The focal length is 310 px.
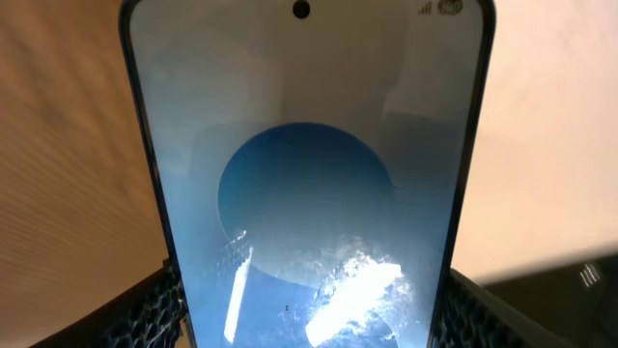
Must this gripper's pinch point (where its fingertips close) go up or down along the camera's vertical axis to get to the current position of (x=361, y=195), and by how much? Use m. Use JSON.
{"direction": "up", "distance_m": 0.028}

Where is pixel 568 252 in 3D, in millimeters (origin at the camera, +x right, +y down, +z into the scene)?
(338, 103, 409)

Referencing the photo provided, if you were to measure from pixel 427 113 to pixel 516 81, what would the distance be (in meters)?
0.325

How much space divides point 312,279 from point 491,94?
1.164ft

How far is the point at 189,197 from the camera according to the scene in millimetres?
80

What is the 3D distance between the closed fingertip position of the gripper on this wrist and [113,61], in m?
0.164

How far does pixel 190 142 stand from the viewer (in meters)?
0.076

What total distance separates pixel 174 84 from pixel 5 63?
126mm

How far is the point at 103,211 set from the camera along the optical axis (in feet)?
0.833

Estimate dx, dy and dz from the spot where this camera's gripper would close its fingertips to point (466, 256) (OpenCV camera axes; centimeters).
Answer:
(29.4, 12.1, 49.4)

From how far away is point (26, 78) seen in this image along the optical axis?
0.147 meters

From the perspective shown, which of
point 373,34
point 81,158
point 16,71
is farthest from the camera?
point 81,158

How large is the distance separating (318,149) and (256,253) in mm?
33

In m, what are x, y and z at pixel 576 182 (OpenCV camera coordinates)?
(0.293, 0.008, 0.343)

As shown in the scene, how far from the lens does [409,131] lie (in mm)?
73

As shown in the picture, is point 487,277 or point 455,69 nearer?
point 455,69

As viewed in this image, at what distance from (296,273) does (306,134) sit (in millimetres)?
38

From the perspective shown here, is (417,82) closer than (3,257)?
Yes

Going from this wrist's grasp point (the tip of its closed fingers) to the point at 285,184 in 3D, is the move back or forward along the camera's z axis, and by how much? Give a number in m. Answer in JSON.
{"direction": "back", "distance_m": 0.017}

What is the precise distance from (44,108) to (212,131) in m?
0.148

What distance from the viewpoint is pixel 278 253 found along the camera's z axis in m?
0.084

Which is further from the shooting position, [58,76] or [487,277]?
[487,277]

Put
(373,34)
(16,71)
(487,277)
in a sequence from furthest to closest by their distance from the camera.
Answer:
(487,277), (16,71), (373,34)

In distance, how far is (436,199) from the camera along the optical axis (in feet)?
0.255

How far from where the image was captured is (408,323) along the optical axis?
8.9 centimetres

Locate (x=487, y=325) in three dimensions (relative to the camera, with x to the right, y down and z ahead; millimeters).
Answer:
(38, 32, 67)

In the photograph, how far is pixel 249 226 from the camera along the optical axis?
0.270 feet
